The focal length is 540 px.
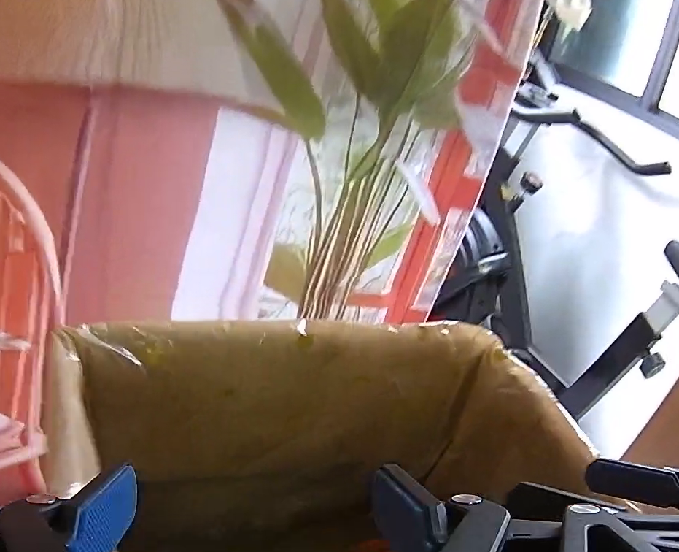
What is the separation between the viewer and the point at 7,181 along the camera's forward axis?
0.330 metres

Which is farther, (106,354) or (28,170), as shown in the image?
(28,170)

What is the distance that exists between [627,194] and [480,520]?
138.1 cm

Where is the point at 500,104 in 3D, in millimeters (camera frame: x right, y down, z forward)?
(200, -211, 623)

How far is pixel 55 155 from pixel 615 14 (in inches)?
68.34

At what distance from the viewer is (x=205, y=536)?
1.115 ft

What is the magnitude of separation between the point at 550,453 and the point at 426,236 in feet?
1.240

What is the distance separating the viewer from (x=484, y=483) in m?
0.356

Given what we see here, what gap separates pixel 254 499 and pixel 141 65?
0.318 metres

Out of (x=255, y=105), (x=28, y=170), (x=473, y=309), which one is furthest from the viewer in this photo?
(x=473, y=309)

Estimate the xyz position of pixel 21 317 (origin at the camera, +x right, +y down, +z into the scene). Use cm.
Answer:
(-25.9, 2.9, 39.1)

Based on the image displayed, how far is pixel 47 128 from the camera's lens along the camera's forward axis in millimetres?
332

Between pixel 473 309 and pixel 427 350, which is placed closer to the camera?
pixel 427 350

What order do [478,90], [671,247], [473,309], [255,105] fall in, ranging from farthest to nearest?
[473,309] > [671,247] > [478,90] > [255,105]

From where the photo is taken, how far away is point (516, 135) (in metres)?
1.279

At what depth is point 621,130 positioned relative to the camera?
50.07 inches

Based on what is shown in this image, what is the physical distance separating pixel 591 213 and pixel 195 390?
1.328 metres

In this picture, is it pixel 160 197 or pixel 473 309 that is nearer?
pixel 160 197

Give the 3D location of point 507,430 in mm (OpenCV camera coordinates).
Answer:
(117, 100, 346)

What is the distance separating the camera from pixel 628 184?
4.081 ft

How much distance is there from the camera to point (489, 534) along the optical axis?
3.33 inches

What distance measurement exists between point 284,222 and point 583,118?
113.7cm

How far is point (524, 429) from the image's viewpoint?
13.27 inches
